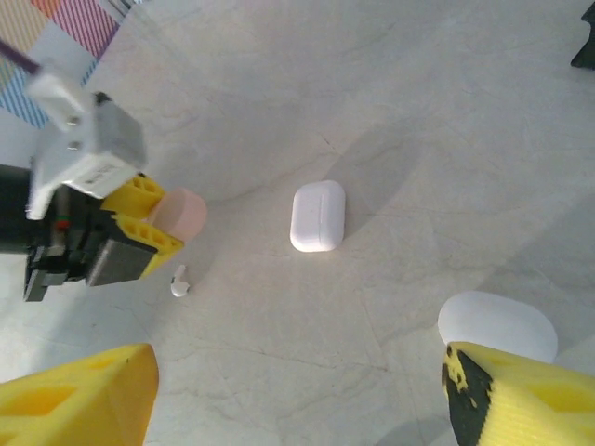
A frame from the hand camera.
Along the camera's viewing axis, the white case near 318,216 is 28.7 cm out.
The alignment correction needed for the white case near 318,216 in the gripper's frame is 1.7 cm to the right and 4.8 cm down.
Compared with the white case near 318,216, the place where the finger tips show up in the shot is lower.
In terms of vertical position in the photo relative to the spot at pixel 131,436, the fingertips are further up.
